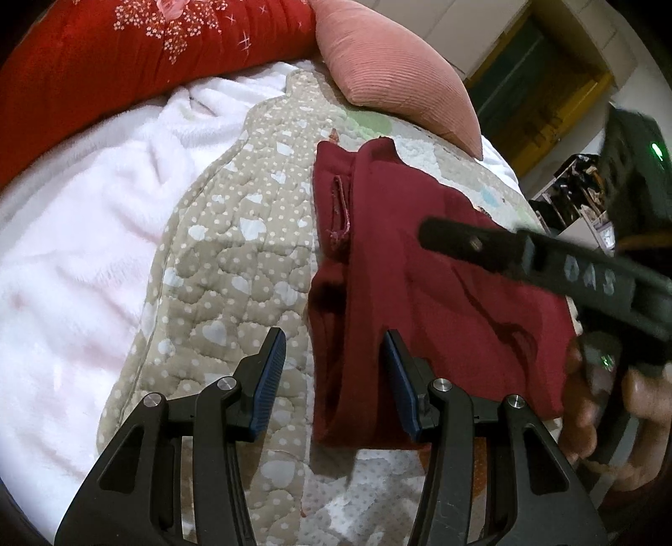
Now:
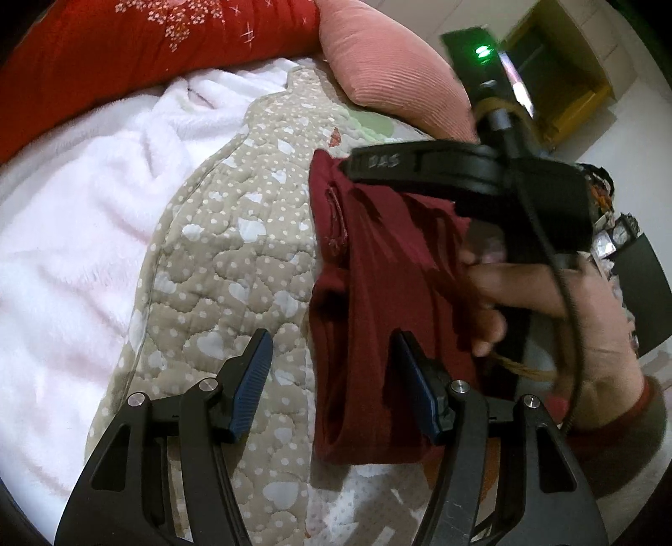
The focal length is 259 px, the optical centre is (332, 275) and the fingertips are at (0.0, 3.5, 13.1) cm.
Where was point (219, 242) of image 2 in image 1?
[223, 240]
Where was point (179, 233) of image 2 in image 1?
[186, 234]
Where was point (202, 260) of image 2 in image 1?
[207, 257]
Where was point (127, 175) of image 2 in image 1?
[136, 183]
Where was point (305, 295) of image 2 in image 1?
[304, 286]
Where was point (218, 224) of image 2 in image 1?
[221, 224]
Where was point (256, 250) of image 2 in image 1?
[257, 247]
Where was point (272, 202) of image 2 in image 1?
[272, 202]
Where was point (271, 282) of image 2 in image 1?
[272, 275]
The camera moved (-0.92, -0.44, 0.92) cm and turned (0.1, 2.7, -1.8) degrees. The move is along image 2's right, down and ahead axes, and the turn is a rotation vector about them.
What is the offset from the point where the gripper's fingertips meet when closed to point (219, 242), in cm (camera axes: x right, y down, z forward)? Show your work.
Same point in image 1: (223, 240)
Lens distortion: small
With the camera's turn undone = (223, 240) rotated by (-0.1, -2.7, 1.8) degrees = (210, 236)
Disparity in x = 210 − 219 = -9 px, too small to triangulate
Depth ≈ 12.4 cm
Right of the camera ≈ -5.8 cm
Down from the camera ≈ -1.7 cm
Offset = (right, down, depth) − fingertips = (-5.8, -1.7, 12.4) − (0.0, 3.5, 13.1) = (-5.8, -5.2, -0.7) cm
Between the fingers? no
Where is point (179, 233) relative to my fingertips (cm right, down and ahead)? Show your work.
Same point in image 1: (186, 234)
Lens distortion: too large to triangulate
Depth ≈ 11.1 cm
Right of the camera ≈ -7.5 cm
Down from the camera ≈ -2.0 cm
Offset = (right, down, depth) − fingertips = (-7.5, -2.0, 11.1) − (0.0, 3.5, 13.1) = (-7.5, -5.5, -2.0) cm
Between the fingers? no
